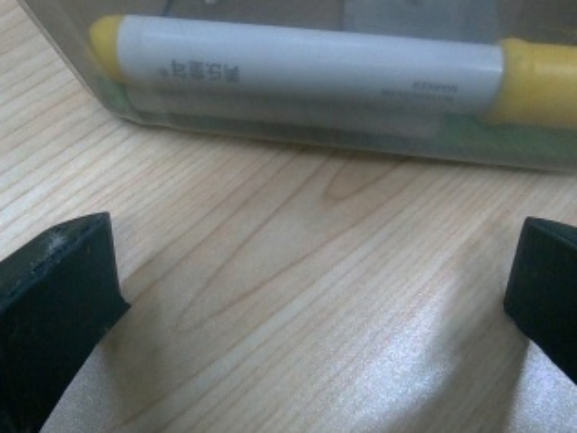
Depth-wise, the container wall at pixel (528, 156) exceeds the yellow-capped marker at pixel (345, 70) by 0.021 metres.
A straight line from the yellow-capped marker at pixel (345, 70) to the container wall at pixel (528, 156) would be 0.057 metres long.
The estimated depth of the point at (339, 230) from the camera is 0.107 metres.
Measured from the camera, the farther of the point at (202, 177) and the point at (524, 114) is the point at (202, 177).
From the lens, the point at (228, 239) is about 0.104 metres away.
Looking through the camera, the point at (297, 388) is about 0.090 metres away.
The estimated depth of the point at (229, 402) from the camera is 0.088 metres.
